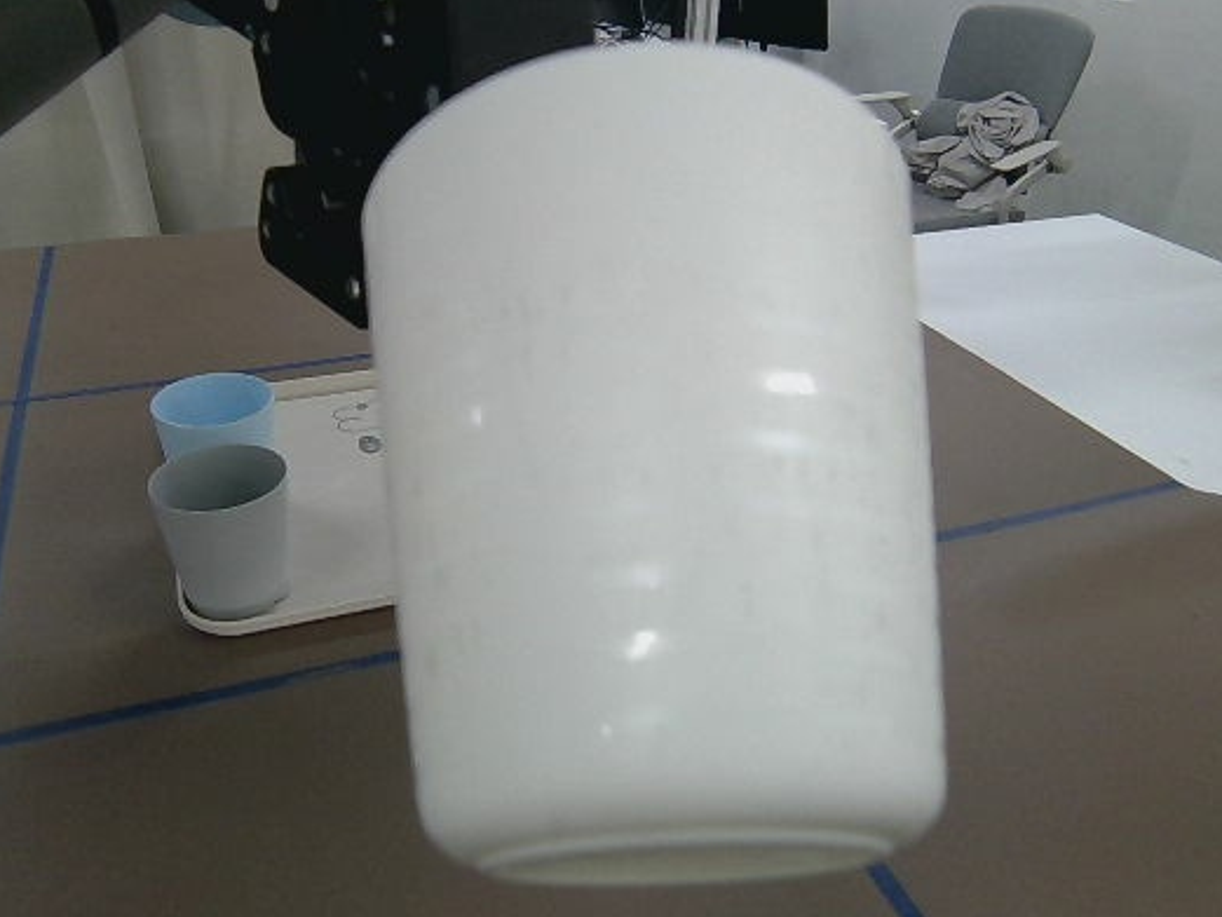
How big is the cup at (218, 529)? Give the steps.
True span ~ 10.1 cm
Endpoints: (218, 446), (218, 617)
Apparent span = 617 - 446 = 171 px
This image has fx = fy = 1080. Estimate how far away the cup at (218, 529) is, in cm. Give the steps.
Distance = focal length * true span / apparent span = 1080 * 10.1 / 171 = 63.8 cm
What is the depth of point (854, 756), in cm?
12.4
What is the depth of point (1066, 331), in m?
1.28
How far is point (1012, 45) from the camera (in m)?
2.85
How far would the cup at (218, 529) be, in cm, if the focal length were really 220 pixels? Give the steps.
Distance = focal length * true span / apparent span = 220 * 10.1 / 171 = 13.0 cm
